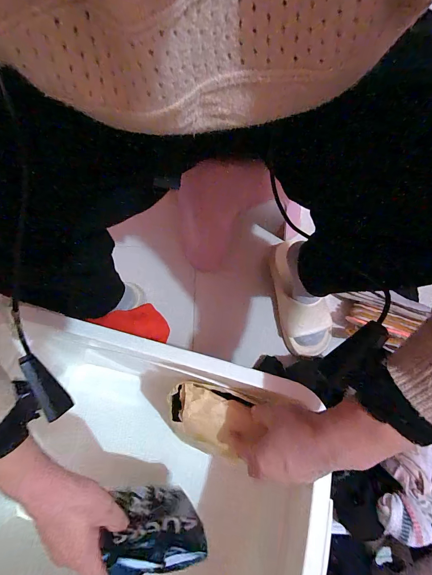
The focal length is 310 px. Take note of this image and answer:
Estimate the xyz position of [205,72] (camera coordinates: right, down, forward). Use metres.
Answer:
(-0.006, -0.138, 0.200)

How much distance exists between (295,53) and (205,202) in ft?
1.284

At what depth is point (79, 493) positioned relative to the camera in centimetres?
32.2

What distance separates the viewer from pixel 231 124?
0.797ft

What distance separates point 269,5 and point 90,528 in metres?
0.462

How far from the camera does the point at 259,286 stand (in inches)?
27.59

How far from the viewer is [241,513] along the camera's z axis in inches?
18.85

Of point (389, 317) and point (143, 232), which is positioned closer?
point (389, 317)

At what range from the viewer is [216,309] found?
2.282 ft

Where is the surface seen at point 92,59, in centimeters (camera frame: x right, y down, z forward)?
(-7.0, -13.0, 17.9)

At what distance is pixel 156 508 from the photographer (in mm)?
412

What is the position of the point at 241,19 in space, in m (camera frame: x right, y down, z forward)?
(0.015, -0.152, 0.176)

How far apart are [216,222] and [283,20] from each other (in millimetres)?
435

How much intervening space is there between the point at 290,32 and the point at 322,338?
1.792 ft

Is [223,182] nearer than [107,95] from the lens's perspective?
No

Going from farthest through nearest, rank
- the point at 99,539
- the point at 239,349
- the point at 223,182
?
1. the point at 239,349
2. the point at 223,182
3. the point at 99,539

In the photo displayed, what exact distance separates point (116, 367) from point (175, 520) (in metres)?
0.289

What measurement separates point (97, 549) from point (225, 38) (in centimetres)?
45.9

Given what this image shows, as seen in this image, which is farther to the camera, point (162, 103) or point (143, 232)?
point (143, 232)

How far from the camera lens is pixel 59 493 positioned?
0.313 meters

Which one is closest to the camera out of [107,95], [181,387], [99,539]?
[107,95]

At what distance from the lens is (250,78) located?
0.203 m

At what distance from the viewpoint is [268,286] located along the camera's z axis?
69.6 cm
